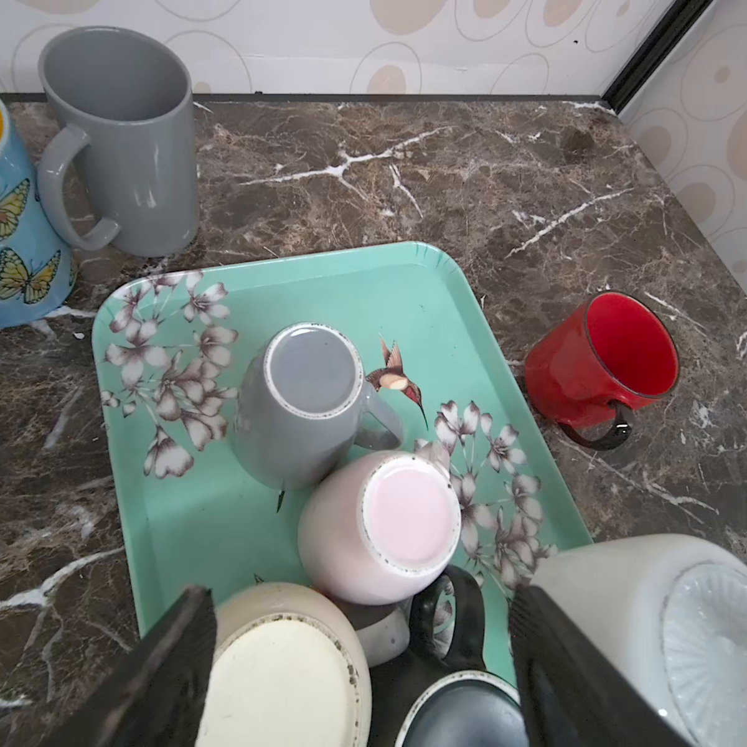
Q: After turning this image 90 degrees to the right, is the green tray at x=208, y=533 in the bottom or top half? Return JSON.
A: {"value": "top"}
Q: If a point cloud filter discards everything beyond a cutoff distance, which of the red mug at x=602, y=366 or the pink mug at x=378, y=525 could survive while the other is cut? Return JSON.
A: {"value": "the pink mug"}
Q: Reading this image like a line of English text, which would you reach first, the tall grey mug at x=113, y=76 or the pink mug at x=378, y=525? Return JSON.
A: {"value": "the tall grey mug"}
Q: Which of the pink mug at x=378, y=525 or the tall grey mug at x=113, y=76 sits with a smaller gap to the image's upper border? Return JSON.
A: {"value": "the tall grey mug"}
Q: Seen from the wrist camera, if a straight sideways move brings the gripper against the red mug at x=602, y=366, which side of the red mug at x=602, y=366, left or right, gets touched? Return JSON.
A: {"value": "left"}
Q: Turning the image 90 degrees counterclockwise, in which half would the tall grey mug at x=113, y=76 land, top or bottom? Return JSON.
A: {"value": "bottom"}
